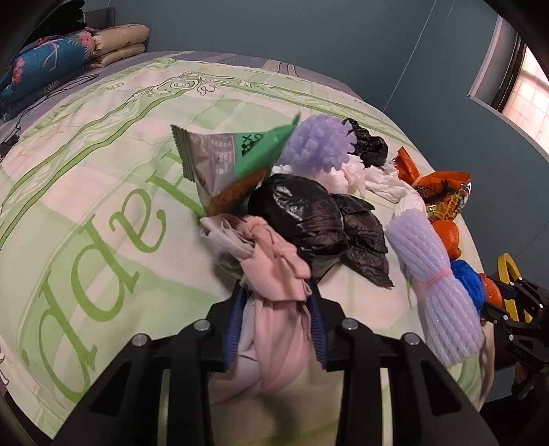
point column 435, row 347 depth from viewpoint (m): 0.11
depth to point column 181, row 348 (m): 0.06
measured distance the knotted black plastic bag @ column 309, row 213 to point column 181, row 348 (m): 0.09
